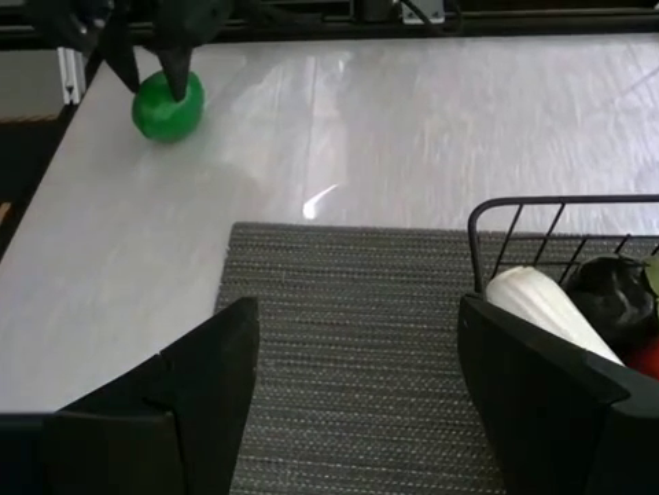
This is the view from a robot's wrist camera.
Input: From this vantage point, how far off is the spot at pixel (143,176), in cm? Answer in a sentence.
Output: Looking through the camera, the spot at pixel (143,176) is about 47.3 cm away.
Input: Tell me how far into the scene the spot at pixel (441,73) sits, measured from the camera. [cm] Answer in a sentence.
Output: From the viewpoint of this photo, the spot at pixel (441,73) is 52.4 cm away.
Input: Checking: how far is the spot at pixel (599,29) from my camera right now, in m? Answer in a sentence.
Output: The distance between the lens and the spot at pixel (599,29) is 0.539 m.
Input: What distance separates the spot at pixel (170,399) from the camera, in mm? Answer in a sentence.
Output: From the viewpoint of this photo, the spot at pixel (170,399) is 60 mm away.
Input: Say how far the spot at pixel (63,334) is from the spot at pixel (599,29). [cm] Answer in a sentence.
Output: The segment joining the spot at pixel (63,334) and the spot at pixel (599,29) has a length of 67.9 cm.
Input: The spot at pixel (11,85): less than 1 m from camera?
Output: Nope.
